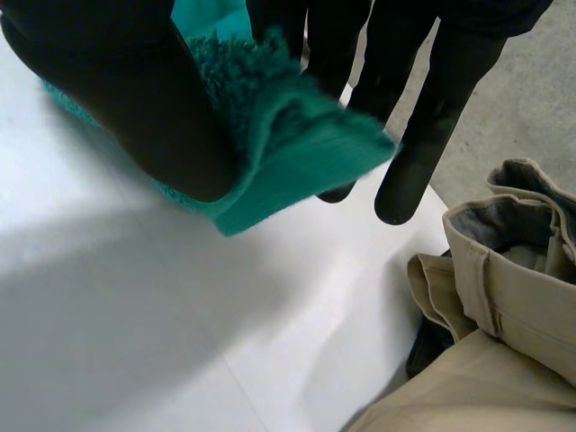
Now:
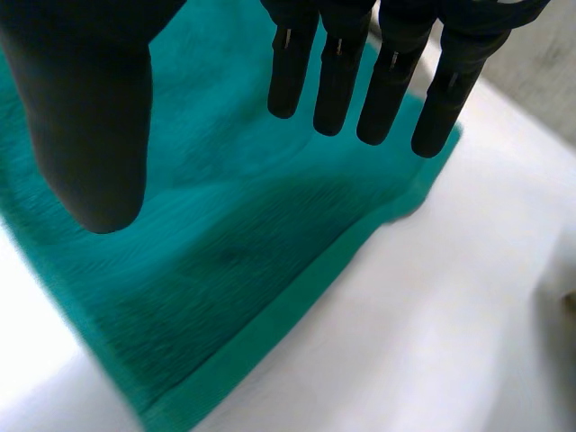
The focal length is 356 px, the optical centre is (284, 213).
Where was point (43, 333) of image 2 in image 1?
out of view
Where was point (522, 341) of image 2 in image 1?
[373, 290]
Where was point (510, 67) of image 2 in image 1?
[397, 111]
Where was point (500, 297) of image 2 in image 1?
[361, 254]
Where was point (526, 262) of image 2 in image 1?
[386, 240]
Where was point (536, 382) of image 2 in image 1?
[378, 321]
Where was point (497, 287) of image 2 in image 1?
[359, 247]
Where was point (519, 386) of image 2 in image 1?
[364, 320]
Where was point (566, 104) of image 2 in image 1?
hidden
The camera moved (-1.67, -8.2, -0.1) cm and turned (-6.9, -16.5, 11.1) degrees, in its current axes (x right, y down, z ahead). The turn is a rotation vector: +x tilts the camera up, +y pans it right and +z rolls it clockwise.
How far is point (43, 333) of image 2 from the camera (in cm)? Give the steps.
Same point in image 1: out of view, so can't triangulate
Depth ≈ 14.9 cm
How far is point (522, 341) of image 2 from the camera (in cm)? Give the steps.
Same point in image 1: (373, 290)
Lens distortion: small
Corrected for the turn = (373, 290) rotated by (6.9, 16.5, -11.1) degrees = (502, 222)
Shift in y = 222 − 341 = -119 px
Pixels from centre = 222 − 213 = 9 px
Depth = (focal length × move down − pixels from centre × move ahead) ÷ shift = (356 × (-8.2) − 9 × (-0.1)) ÷ (-119) = (-2919.2 − (-0.9)) ÷ (-119) = -2918.3 ÷ (-119) = 24.5 cm
